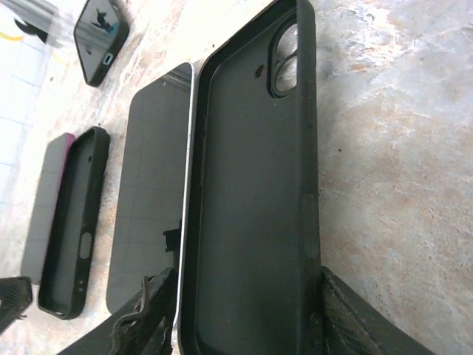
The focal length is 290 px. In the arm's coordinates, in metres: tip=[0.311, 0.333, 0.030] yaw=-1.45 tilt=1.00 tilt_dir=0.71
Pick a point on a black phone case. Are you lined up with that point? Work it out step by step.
Black phone case: pixel (63, 288)
Going straight down, the gripper lands at: (275, 282)
Gap right in the image ≈ -0.199 m
Gap up in the image ≈ -0.008 m
Image right, in the arm's axes = (cos(yaw), sin(yaw)) = (cos(-1.45), sin(-1.45)) = (0.121, -0.993)
Image up, in the arm's axes = (-sin(yaw), cos(yaw)) = (0.993, 0.121)
Move = gap right × image right + gap up × image up = -0.199 × (0.121, -0.993) + (-0.008) × (0.993, 0.121) = (-0.032, 0.197) m
Goal = tip + move = (0.311, 0.333) + (-0.032, 0.197) = (0.279, 0.530) m
Length of the move = √((-0.032)² + 0.197²) = 0.200 m
Lined up (within 0.02 m)? 0.200 ≥ 0.02, so no
